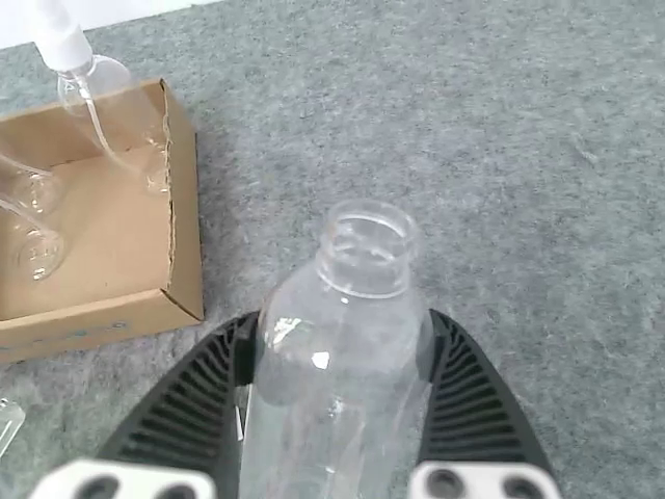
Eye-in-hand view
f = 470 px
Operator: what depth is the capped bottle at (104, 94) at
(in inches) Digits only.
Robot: 10.3
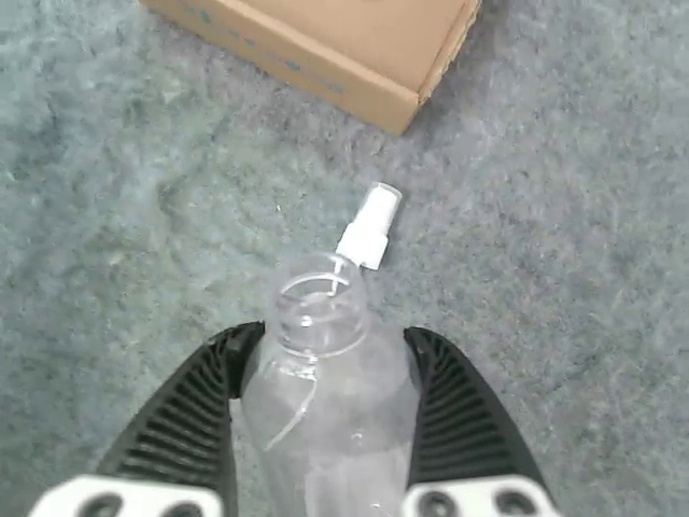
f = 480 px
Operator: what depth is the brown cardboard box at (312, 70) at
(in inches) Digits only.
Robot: 9.1
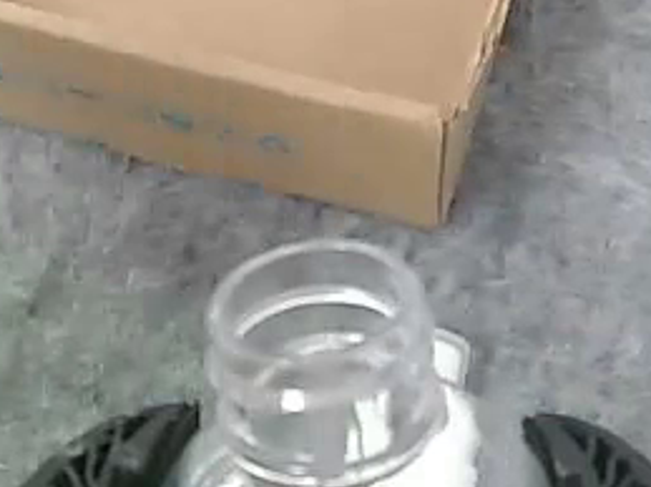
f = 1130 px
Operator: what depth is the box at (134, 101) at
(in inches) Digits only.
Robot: 10.2
